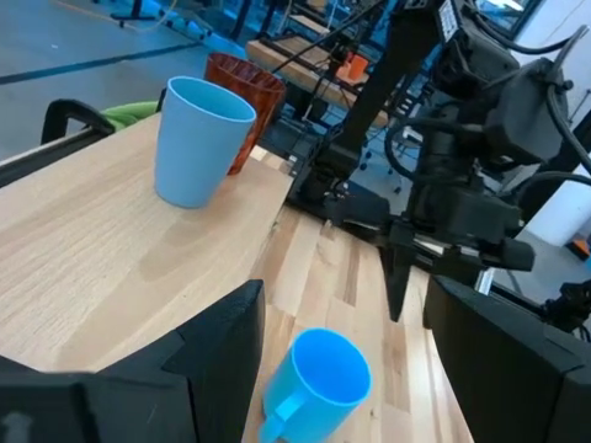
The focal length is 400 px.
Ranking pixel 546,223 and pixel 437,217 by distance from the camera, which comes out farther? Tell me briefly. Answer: Pixel 546,223 is more distant.
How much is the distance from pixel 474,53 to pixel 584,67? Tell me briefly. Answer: ~239 inches
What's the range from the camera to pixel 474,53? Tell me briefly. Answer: Around 14 inches.
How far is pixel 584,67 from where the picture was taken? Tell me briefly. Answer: It's 195 inches away.
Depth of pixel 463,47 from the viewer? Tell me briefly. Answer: The camera is 15 inches from pixel 463,47.
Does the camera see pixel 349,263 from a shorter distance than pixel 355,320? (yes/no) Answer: No.
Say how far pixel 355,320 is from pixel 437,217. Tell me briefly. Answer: Roughly 12 inches.
